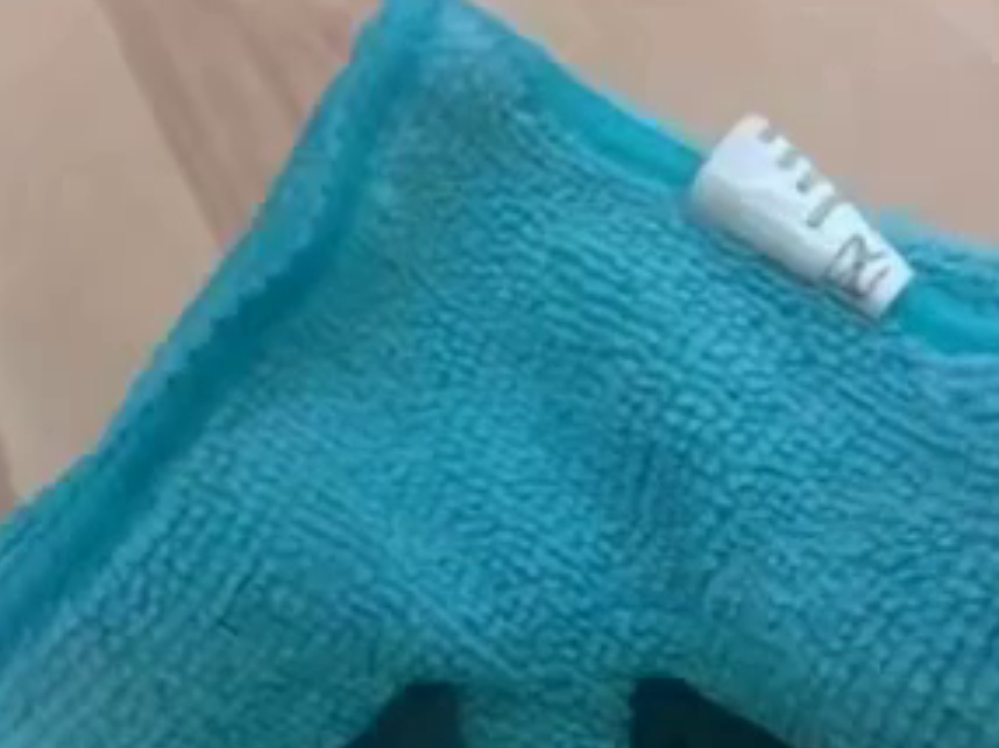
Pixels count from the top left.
the white tag at 794,211 tip-to-tip length	0.025 meters
